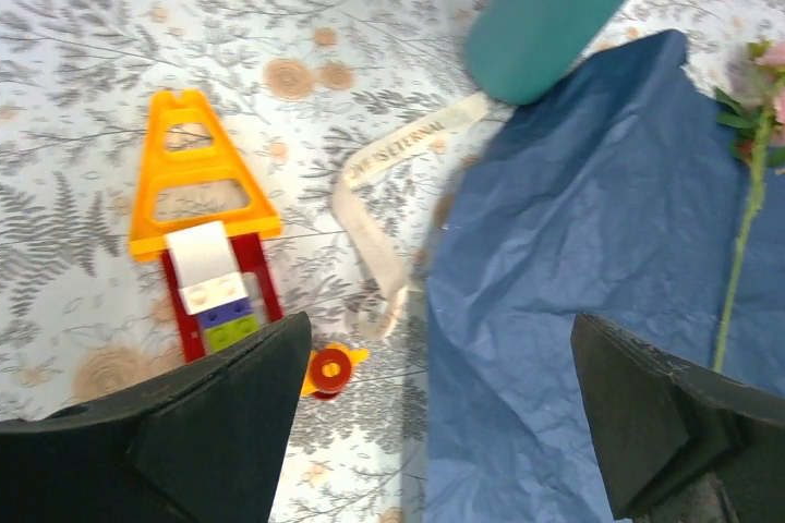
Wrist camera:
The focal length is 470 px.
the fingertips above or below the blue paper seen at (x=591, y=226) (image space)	below
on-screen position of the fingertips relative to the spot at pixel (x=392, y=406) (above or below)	above
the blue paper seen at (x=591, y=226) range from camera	44.1 centimetres
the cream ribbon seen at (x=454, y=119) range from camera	43.8 centimetres
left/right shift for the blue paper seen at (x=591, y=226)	right by 13.7 centimetres
